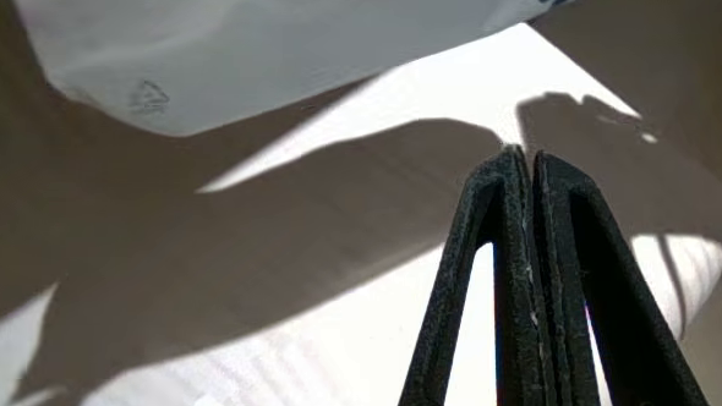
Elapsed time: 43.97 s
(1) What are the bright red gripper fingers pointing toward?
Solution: The gripper fingers are black, not red, and they point toward a pale surface with patches of sunlight and shadow.
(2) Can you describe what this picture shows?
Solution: A black two-fingered gripper points over a sunlit pale surface crossed by dark shadows, with a whitish plastic bag or sheet at the top.
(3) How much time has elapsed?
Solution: The elapsed time is 43.97 s.
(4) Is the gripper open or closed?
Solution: The gripper is closed, with its two fingers together.
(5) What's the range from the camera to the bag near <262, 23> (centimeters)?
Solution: 21.0
